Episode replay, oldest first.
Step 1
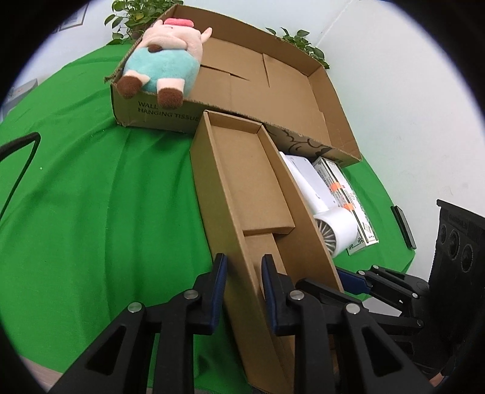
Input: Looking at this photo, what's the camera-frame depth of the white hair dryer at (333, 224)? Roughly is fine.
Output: About 0.18 m
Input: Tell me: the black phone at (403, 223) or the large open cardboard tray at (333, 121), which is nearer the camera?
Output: The large open cardboard tray
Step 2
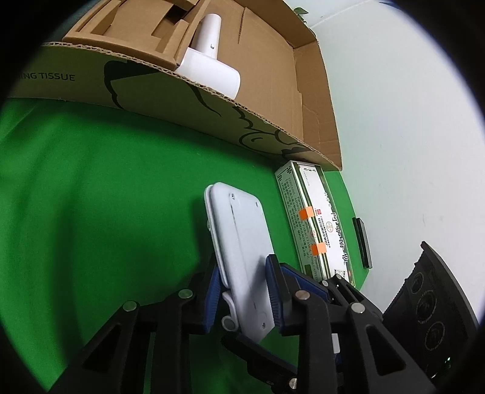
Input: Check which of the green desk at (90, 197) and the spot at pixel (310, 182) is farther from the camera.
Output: The spot at pixel (310, 182)
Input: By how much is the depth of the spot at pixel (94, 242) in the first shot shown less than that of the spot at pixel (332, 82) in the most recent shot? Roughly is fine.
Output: 0.54 m
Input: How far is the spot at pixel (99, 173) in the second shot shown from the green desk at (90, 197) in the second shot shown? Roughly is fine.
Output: About 0.02 m
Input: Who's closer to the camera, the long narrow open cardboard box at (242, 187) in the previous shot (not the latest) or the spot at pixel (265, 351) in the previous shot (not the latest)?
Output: The spot at pixel (265, 351) in the previous shot (not the latest)
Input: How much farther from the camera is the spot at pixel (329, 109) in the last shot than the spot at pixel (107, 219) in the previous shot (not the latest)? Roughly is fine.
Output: 0.15 m
